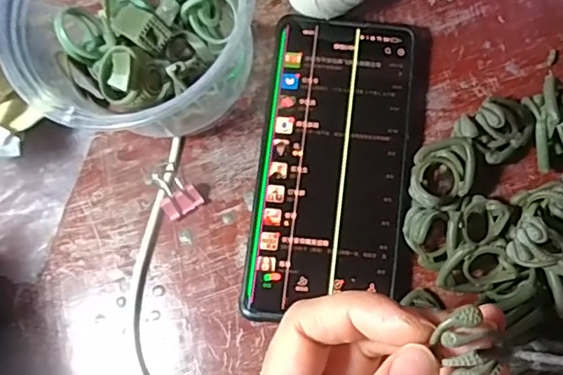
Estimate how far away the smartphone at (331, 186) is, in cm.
28.7
